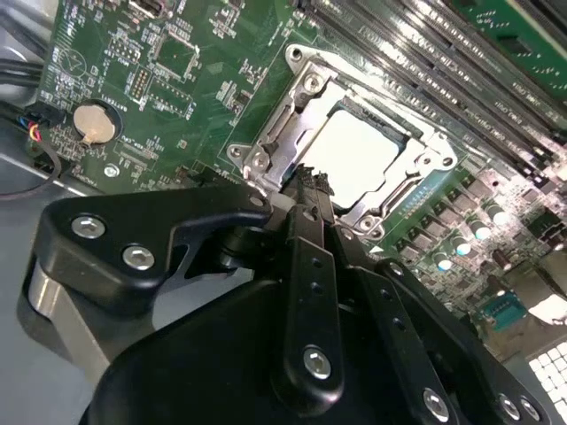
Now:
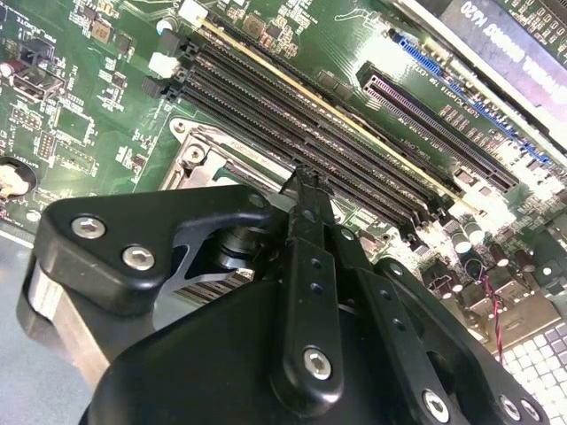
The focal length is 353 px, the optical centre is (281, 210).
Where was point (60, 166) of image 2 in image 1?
[152, 108]
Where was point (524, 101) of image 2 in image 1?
out of view
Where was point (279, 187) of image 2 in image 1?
[395, 123]
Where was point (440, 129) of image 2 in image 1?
out of view
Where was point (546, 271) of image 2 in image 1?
out of view
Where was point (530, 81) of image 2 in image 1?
out of view
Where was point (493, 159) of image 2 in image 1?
out of view
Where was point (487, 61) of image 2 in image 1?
out of view
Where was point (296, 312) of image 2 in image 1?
on the gripper
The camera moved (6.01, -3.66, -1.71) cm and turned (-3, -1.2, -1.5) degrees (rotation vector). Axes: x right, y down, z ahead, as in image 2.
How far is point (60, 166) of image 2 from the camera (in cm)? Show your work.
Same point in image 1: (152, 108)
Lens distortion: small
Without the rotation = (152, 108) rotated by (3, 1.2, 1.5) degrees = (161, 85)
Disparity in x = 161 - 60 = 101 px
Pixels from centre = 161 - 281 = -120 px
Depth = (focal length × move right - pixels from centre × move ahead) / disparity = (353 × 6.01 - (-120) × (-1.71)) / 101 = (2121.53 - 205.2) / 101 = 1916.33 / 101 = 19.0 cm
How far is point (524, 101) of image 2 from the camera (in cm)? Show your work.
Same point in image 1: out of view, so can't triangulate
Estimated depth ≈ 8.4 cm
